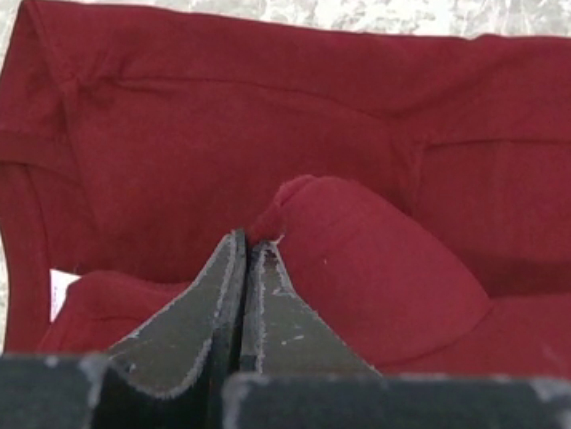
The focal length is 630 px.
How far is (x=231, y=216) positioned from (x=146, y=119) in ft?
0.255

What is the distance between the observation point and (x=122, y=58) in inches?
14.20

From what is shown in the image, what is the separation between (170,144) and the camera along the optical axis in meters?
0.374

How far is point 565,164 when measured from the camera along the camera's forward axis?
43.5 centimetres

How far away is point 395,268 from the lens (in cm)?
28.6

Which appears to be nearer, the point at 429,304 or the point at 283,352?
the point at 283,352

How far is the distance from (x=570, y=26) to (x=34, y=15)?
361mm

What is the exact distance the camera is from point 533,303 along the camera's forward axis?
41.3 cm

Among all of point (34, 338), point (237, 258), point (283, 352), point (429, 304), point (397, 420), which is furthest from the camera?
point (34, 338)

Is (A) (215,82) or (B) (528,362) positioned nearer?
(A) (215,82)

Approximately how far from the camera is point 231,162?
38.3 centimetres

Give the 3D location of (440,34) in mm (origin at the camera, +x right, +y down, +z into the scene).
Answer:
(106, -123, 421)

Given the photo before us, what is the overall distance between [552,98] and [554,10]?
67 millimetres

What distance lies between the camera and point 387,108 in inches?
15.75

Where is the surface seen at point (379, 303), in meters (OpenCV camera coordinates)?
(0.043, 0.041, 0.292)

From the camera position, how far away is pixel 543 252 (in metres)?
0.431

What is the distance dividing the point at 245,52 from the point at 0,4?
14.7 cm

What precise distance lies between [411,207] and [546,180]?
102mm

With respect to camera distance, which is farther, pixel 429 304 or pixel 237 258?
pixel 429 304

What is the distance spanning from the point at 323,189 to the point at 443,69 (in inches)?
7.26

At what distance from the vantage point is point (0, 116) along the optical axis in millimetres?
347

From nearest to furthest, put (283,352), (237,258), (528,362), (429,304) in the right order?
(283,352), (237,258), (429,304), (528,362)

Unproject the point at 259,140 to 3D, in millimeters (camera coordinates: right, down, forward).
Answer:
(-16, -46, 387)
